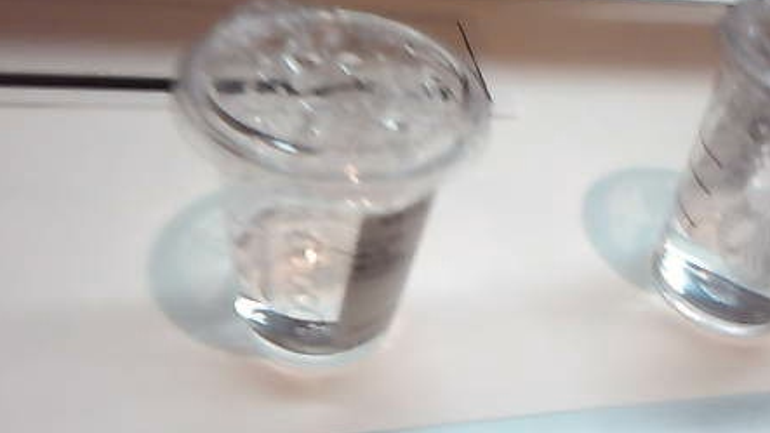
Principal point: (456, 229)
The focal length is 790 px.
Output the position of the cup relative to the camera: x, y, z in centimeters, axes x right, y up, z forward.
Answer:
(-3.6, 1.3, 22.1)
